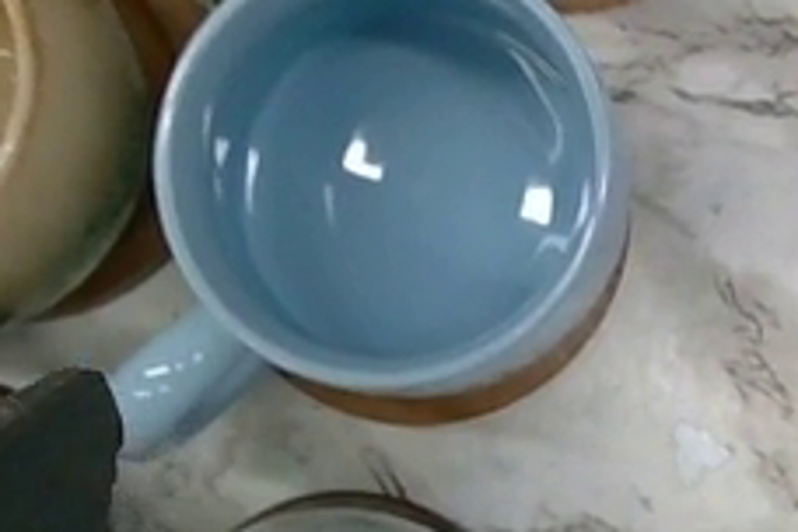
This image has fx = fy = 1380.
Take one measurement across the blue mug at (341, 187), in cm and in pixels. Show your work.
True span ~ 9.1 cm
Opposite edges: (164, 210), (619, 152)
Apparent span = sqrt((619 - 164)**2 + (210 - 152)**2) = 459 px
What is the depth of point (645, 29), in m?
0.38
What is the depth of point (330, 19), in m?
0.32
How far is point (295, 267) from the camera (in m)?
0.34
